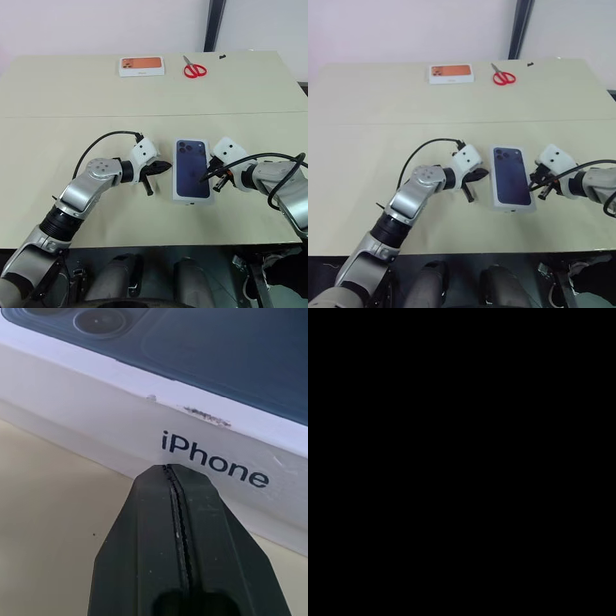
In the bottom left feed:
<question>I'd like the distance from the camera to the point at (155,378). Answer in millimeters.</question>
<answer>about 89 mm</answer>
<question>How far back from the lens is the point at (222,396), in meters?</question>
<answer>about 0.086 m</answer>
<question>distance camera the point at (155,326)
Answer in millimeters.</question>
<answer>about 105 mm</answer>
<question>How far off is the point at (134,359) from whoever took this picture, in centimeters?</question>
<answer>about 9.4 cm</answer>
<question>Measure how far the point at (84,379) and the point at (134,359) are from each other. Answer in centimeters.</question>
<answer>about 1.4 cm</answer>
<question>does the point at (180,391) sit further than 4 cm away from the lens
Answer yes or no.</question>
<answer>yes</answer>
